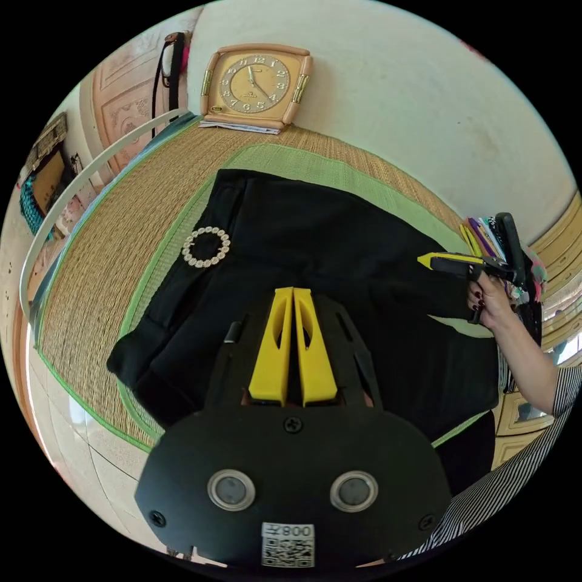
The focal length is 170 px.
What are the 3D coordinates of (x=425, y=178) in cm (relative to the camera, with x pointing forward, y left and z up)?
(58.4, -68.3, 60.3)

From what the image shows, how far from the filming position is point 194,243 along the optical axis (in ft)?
0.745

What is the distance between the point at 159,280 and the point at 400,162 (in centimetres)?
100.7

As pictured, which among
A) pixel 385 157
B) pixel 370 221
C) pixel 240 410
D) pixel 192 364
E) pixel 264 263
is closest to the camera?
pixel 240 410

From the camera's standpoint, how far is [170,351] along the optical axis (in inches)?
6.48

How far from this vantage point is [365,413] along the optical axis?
4.9 cm

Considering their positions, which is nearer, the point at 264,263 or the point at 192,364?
the point at 192,364

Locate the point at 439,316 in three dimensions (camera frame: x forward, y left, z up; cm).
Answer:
(31.6, -35.0, -4.8)

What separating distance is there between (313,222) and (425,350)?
328mm

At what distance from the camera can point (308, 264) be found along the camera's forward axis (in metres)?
0.259

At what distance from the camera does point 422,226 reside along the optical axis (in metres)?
0.445

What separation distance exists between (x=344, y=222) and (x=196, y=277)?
293 mm

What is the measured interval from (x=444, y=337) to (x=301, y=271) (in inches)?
13.90

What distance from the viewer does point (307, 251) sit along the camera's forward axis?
267mm

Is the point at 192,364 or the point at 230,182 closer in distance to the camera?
the point at 192,364

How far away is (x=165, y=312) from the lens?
18.5 cm

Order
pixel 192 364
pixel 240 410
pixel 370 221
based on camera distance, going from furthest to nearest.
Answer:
pixel 370 221 > pixel 192 364 > pixel 240 410

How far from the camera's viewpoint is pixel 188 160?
0.314 metres

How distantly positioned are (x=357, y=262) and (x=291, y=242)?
0.125 metres

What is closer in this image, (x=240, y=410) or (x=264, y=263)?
(x=240, y=410)

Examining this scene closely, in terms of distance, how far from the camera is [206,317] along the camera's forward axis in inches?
7.59

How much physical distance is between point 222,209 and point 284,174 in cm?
21.1

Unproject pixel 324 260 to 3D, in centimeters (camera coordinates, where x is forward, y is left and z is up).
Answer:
(27.0, -5.0, 5.7)
